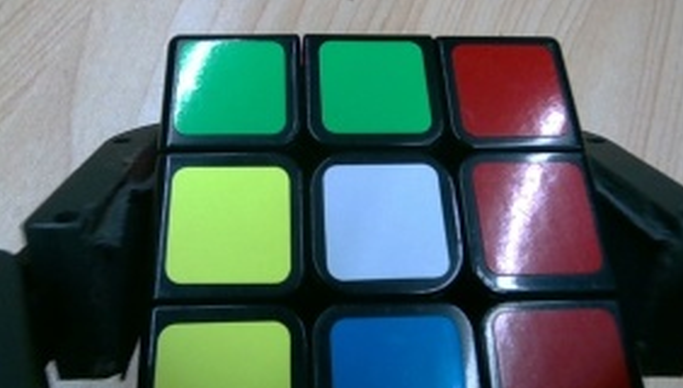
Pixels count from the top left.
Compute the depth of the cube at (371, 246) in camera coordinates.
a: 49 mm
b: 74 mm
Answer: b
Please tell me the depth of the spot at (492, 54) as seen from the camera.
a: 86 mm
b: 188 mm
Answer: a
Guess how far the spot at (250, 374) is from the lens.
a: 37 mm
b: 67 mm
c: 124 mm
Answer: b
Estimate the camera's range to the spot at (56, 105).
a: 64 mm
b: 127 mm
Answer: b
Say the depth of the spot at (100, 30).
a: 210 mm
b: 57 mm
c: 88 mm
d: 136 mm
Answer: d
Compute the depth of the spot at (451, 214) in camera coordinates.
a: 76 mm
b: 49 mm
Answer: a
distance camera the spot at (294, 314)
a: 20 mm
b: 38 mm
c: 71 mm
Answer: c
